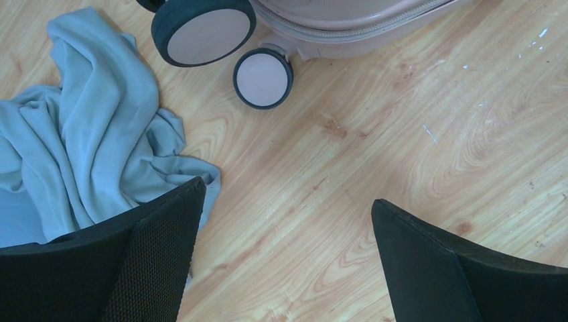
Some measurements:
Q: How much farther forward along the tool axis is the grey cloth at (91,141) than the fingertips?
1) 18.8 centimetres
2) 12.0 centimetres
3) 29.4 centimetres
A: 2)
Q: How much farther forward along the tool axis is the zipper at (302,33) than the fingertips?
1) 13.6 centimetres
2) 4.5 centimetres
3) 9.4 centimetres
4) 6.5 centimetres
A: 1)
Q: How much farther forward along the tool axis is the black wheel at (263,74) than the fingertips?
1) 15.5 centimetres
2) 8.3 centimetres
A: 1)
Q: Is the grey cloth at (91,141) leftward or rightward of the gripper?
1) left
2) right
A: 1)
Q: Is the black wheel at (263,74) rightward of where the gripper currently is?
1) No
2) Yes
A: 1)
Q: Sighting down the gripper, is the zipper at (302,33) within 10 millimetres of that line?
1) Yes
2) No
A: 2)
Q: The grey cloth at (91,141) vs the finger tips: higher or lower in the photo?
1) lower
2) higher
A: 2)
